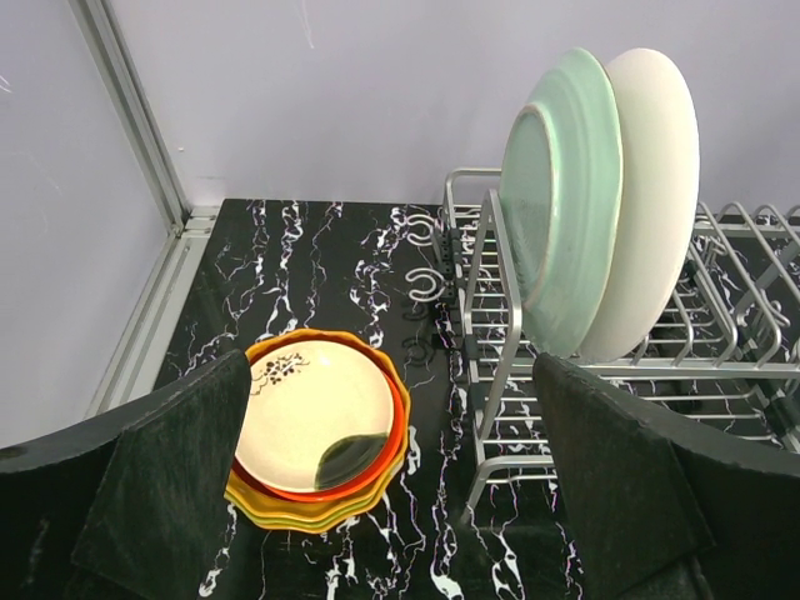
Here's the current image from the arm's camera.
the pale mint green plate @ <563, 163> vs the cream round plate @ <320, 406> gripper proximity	pale mint green plate
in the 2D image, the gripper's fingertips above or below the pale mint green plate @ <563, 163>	below
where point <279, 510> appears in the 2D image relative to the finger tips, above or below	below
